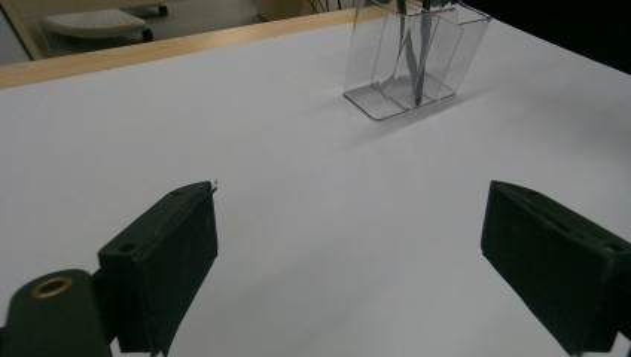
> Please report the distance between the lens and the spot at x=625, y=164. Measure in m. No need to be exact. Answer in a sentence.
The spot at x=625, y=164 sits about 0.30 metres away.
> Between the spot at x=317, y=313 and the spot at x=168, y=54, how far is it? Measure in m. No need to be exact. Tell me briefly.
Roughly 0.37 metres in a straight line.
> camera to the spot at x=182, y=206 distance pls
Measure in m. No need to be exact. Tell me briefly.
0.08 metres from the camera.
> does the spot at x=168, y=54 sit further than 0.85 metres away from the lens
no
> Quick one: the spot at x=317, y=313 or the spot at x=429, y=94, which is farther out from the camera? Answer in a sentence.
The spot at x=429, y=94 is more distant.
